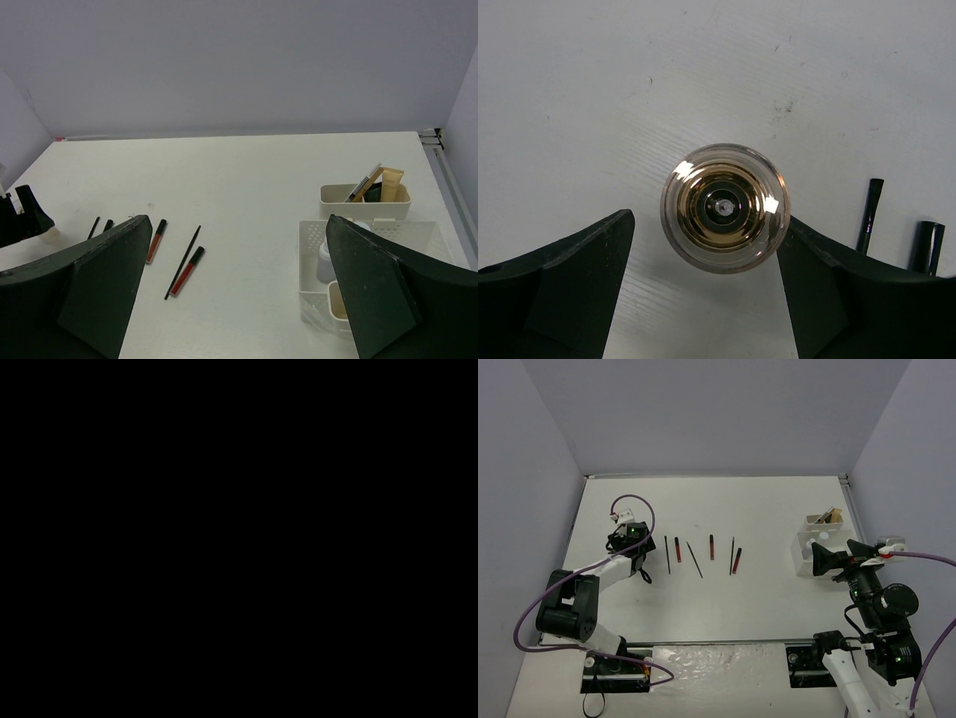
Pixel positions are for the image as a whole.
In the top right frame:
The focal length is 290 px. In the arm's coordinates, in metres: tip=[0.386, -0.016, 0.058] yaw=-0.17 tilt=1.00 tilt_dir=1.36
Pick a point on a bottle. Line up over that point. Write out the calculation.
Bottle: pixel (724, 207)
Spot straight below the gripper: (702, 217)
Gap right in the picture ≈ 0.005 m
Gap up in the picture ≈ 0.003 m
Picture right, in the arm's axes = (cos(yaw), sin(yaw)) = (cos(-0.17), sin(-0.17)) = (0.986, -0.169)
Picture up, in the arm's axes = (-sin(yaw), cos(yaw)) = (0.169, 0.986)
Move = gap right · picture right + gap up · picture up = 0.005 · (0.986, -0.169) + 0.003 · (0.169, 0.986) = (0.005, 0.002) m
Goal = tip + move = (0.386, -0.016) + (0.005, 0.002) = (0.391, -0.014) m
Distance to move = √(0.005² + 0.002²) = 0.005 m
Already lined up (within 0.02 m)? 0.005 < 0.02, so yes
